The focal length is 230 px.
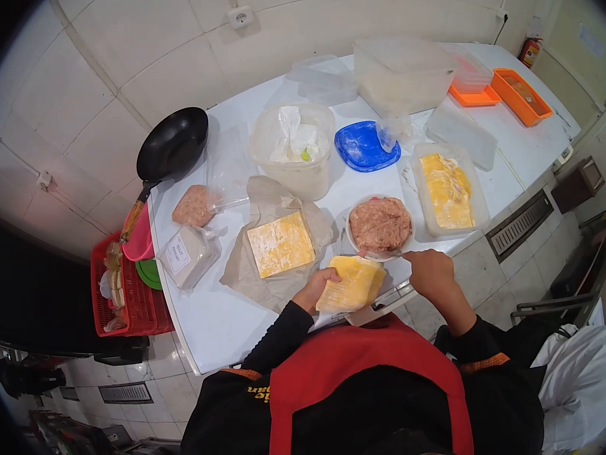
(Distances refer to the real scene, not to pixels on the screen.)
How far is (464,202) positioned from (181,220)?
74.6 cm

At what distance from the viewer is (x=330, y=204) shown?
0.563m

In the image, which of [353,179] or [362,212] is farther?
[353,179]

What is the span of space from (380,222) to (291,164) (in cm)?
23.2

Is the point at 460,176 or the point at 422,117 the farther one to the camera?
the point at 422,117

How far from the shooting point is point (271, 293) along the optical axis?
20.06 inches

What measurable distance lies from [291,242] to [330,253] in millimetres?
94

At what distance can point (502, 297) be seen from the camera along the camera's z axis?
116.2 cm

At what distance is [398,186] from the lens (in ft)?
1.820

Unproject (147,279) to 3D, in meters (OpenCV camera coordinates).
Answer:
(-0.874, 0.285, 1.075)

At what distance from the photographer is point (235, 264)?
49.0cm

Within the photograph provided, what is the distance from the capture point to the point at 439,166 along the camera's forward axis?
526 millimetres

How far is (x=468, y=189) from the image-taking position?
510 millimetres

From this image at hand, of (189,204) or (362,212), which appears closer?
(362,212)

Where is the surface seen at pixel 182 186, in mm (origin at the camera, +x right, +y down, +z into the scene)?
(-382, -129, 662)

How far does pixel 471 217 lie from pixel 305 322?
1.594 feet

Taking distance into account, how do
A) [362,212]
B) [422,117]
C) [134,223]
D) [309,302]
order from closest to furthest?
[309,302], [362,212], [134,223], [422,117]

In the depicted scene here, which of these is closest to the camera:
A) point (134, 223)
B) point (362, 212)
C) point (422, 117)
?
point (362, 212)

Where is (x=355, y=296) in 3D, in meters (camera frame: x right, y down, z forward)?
(0.101, 0.136, 0.436)

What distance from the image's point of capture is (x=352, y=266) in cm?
42.9

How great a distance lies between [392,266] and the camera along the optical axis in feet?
1.623

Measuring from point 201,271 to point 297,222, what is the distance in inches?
10.51

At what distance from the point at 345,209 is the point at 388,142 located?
0.726 ft
